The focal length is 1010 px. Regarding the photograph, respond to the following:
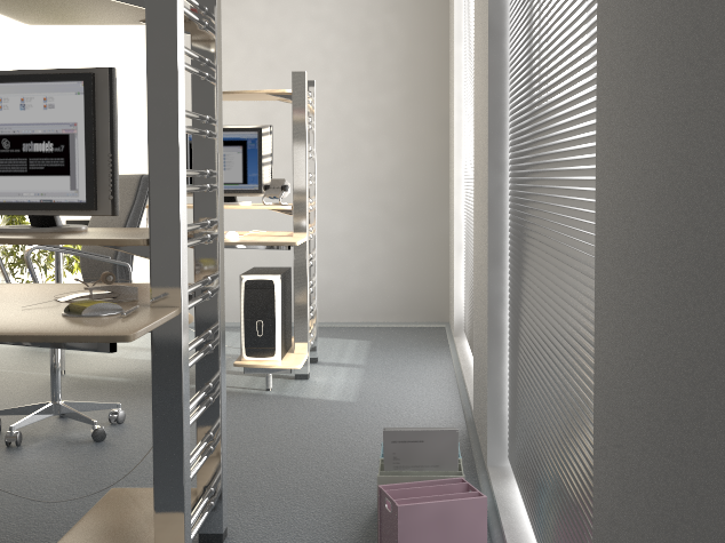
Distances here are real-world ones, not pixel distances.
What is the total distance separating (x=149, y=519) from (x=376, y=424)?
1676 mm

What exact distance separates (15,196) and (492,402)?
1.67 metres

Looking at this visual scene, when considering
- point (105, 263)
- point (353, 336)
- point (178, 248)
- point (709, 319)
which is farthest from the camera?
point (353, 336)

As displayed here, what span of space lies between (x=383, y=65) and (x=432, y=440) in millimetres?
4424

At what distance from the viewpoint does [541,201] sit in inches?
99.7

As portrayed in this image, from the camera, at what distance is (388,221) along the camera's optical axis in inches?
275

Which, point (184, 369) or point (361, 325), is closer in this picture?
point (184, 369)

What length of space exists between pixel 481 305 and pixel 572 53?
1.78 m

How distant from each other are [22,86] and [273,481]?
5.17 ft

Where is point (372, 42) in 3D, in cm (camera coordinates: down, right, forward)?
(-156, 7, 688)

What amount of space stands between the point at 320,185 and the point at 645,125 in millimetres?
5965

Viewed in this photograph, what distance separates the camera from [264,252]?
7052 millimetres

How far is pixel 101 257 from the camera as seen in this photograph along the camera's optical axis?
3959 millimetres

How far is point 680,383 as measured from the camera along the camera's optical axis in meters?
0.94

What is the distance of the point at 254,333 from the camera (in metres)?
4.95

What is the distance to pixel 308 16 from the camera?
6.89m

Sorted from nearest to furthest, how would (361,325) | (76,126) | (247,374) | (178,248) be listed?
(178,248)
(76,126)
(247,374)
(361,325)

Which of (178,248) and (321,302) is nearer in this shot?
(178,248)

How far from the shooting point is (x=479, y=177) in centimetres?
378

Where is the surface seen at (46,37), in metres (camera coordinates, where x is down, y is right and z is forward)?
(-1.61, -2.17, 6.99)

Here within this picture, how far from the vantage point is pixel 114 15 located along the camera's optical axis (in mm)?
2680

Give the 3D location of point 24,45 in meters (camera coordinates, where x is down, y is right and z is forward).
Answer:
(-1.56, -2.32, 7.00)

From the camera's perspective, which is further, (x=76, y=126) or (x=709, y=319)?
(x=76, y=126)
